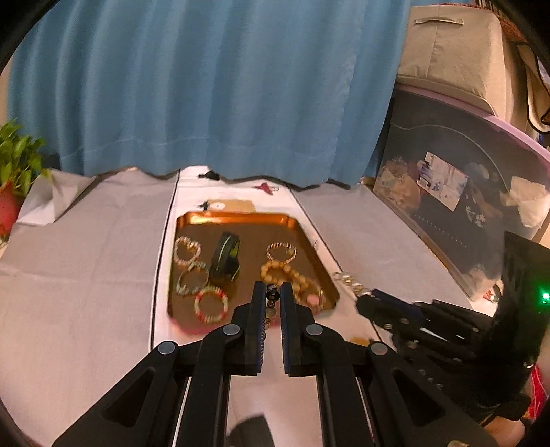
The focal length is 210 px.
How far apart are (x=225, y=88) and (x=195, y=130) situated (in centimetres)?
14.4

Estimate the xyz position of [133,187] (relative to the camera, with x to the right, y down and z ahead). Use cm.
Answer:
(-37.3, -12.4, 46.7)

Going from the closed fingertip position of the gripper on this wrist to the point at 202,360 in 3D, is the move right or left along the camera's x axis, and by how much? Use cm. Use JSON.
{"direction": "left", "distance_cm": 2.4}

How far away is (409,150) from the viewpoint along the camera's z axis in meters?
0.529

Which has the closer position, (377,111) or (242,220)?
(242,220)

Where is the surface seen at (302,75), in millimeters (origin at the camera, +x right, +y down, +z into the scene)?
(70, -383, 407)

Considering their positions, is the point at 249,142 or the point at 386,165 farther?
the point at 386,165

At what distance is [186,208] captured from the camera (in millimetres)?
439

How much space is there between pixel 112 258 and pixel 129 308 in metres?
0.113

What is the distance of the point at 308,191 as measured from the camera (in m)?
0.626

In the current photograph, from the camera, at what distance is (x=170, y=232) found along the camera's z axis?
0.370 m

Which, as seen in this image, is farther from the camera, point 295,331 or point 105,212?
point 105,212

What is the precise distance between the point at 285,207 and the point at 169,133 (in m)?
0.357

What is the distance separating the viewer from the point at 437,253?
0.468m

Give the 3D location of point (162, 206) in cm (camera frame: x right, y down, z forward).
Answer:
(-25.0, -6.0, 42.9)

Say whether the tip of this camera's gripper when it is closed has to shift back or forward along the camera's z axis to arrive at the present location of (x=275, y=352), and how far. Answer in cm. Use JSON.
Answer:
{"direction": "forward", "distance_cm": 10.5}

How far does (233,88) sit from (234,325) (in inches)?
19.78

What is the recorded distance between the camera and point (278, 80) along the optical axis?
1.359 ft

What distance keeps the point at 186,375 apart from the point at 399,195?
0.733 m

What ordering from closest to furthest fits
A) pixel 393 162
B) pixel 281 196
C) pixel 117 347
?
pixel 117 347 → pixel 281 196 → pixel 393 162

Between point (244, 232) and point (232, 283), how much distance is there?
5.12 inches

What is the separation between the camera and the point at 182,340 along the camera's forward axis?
221mm

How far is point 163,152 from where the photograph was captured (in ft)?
1.517

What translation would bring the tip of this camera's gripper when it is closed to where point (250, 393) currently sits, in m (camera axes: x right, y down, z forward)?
(-0.026, 0.145, 0.056)

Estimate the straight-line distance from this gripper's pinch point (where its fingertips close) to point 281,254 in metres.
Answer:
0.254

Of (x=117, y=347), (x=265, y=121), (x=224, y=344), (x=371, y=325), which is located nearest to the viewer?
(x=224, y=344)

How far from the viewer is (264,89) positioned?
0.420 m
